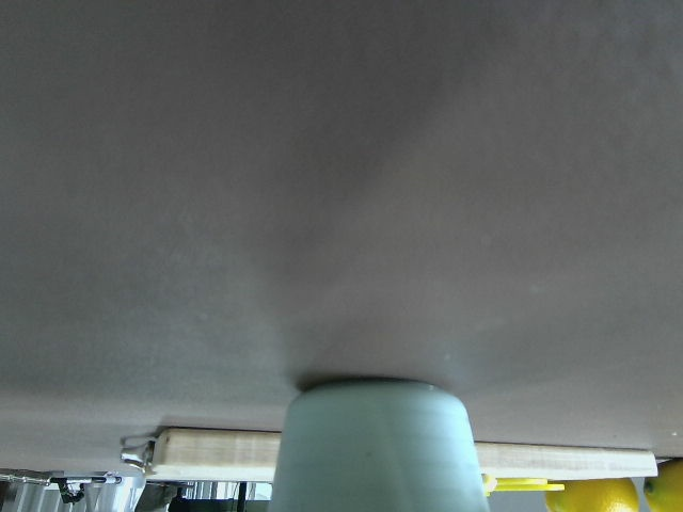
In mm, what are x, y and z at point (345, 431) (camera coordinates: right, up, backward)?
(1, -45, -124)

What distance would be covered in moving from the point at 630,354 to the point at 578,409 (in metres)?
0.083

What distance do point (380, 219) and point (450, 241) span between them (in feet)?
0.037

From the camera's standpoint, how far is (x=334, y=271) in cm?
7.4

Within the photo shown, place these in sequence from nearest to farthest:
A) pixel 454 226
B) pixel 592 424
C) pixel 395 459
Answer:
pixel 454 226
pixel 395 459
pixel 592 424

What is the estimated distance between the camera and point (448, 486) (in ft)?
0.394

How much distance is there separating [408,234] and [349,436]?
7.7cm

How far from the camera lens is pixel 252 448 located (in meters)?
0.248

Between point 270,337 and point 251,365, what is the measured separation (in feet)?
0.087

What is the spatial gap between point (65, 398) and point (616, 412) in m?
0.207

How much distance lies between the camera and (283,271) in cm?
7.4

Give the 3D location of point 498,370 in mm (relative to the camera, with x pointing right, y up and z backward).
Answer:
(42, -31, -132)

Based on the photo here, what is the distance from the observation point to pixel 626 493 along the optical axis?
1.309ft

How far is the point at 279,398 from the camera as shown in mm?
170

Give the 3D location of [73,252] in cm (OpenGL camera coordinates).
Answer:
(-3.8, 0.0, -6.9)

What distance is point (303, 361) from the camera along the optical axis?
0.124m

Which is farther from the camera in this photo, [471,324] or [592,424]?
[592,424]

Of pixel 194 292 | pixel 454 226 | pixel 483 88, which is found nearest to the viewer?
pixel 483 88

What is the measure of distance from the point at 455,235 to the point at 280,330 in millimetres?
49

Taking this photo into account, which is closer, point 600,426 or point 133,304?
point 133,304

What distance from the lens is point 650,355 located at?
117 millimetres

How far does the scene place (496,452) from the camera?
0.297 metres

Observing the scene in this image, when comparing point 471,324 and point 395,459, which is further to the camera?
point 395,459
